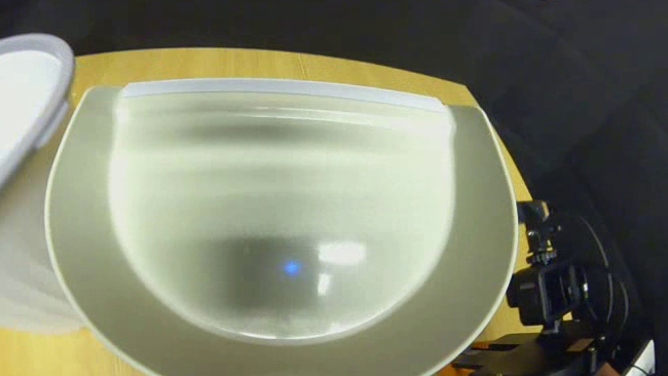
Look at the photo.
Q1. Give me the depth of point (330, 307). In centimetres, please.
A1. 13.4

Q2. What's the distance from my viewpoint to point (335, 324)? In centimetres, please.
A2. 13.1

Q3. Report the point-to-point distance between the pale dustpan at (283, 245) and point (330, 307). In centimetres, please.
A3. 3.8

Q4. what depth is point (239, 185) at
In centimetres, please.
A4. 14.3

